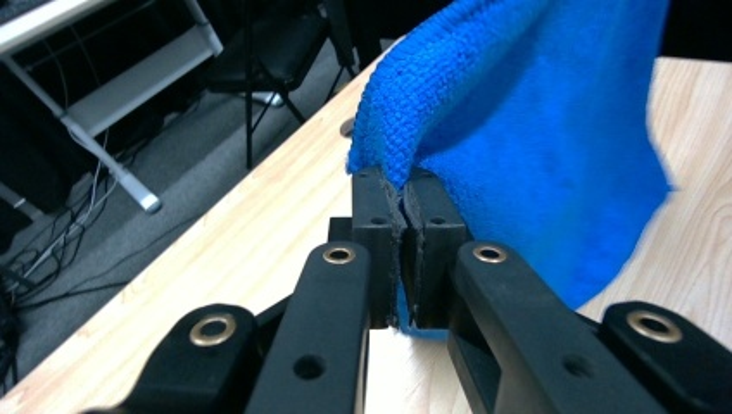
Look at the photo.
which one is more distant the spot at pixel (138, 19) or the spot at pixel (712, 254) The spot at pixel (138, 19).
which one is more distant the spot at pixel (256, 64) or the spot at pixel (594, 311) The spot at pixel (256, 64).
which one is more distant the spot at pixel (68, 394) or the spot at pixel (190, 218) The spot at pixel (190, 218).
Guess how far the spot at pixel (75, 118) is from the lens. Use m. 1.60 metres.
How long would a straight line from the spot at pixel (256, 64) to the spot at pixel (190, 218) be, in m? 0.70 metres.
